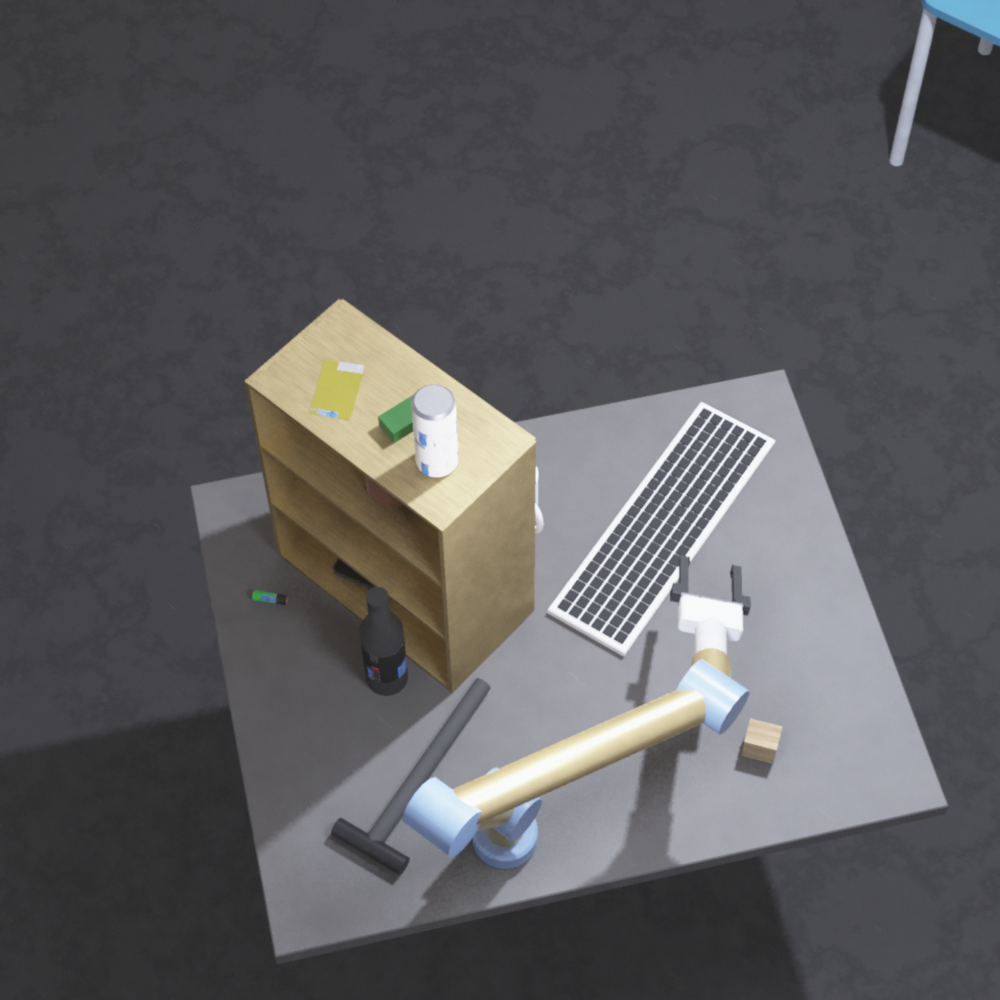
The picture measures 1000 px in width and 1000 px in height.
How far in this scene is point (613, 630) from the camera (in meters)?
2.96

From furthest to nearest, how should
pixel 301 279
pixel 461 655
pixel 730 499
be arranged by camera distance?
pixel 301 279
pixel 730 499
pixel 461 655

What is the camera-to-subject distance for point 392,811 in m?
2.80

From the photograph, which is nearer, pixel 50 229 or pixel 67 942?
pixel 67 942

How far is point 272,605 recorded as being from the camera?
300.3 centimetres

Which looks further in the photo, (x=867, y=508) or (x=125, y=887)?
(x=867, y=508)

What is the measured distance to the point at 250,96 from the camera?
4.39 m

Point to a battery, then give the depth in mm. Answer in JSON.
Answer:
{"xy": [270, 597], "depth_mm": 2994}

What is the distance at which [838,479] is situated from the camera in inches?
152.11

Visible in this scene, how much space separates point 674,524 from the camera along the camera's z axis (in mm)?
3050

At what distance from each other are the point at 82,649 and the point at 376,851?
1.10m

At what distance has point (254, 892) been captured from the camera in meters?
3.44

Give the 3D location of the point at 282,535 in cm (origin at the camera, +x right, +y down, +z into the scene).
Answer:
(-31.5, 5.1, 300.4)

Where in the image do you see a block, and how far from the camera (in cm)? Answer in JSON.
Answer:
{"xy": [761, 741], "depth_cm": 283.3}

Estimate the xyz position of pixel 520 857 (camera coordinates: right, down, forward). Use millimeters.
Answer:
(27, 476, 2760)

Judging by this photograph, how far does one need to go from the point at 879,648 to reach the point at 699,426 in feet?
1.45

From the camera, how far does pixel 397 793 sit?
2.82 m

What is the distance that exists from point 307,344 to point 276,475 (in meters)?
0.25

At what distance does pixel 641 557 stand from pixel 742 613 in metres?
0.25
